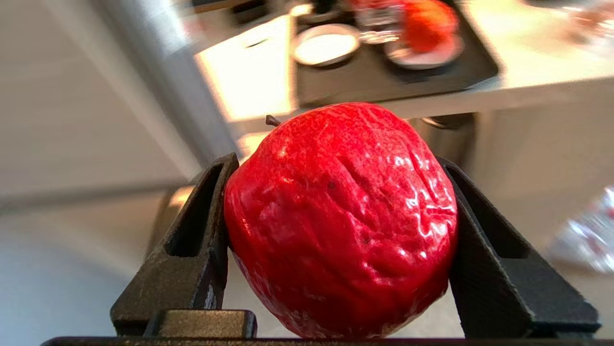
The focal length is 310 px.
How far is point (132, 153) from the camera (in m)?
0.408
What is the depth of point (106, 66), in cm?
29.9
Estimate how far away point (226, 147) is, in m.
0.439
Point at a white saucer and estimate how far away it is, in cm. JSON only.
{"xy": [412, 60], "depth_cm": 49.1}
